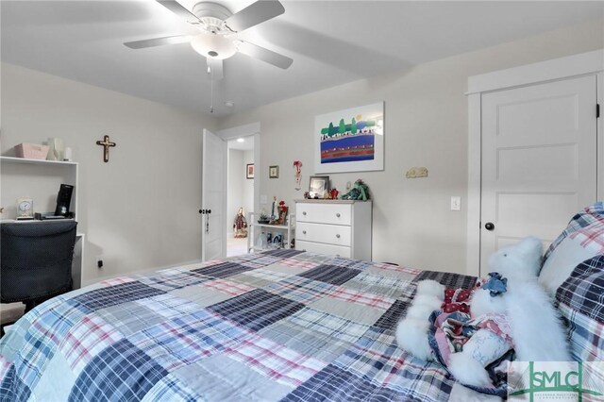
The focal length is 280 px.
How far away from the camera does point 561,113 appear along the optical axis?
207cm

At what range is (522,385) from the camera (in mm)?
554

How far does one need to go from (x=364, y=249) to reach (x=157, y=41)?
243cm

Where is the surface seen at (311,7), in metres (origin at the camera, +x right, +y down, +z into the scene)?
(0.07, -1.28, 1.83)

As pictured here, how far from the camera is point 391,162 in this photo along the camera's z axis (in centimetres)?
283

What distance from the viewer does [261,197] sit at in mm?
3910

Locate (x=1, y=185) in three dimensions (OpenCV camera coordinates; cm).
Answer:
(-291, -15, 269)

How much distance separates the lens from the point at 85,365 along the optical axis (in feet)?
2.46

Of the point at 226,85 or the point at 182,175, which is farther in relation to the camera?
the point at 182,175

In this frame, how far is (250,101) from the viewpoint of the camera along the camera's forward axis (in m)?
3.69

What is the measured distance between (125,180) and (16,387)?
3058mm

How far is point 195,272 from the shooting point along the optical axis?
1514 mm

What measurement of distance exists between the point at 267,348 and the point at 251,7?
1609mm

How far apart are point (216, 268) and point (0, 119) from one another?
2.88m

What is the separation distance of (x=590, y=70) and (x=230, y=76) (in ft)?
9.78

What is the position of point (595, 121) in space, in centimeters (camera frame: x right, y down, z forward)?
(207, -56, 195)

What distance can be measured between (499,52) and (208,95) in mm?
3079

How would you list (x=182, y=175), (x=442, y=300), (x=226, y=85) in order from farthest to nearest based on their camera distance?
(x=182, y=175) > (x=226, y=85) > (x=442, y=300)

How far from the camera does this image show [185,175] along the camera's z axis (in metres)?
4.15

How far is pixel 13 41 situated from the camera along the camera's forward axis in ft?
7.48

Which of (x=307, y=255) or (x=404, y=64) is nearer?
(x=307, y=255)

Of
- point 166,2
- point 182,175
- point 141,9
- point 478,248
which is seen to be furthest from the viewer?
point 182,175

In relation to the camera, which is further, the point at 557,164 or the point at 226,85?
the point at 226,85
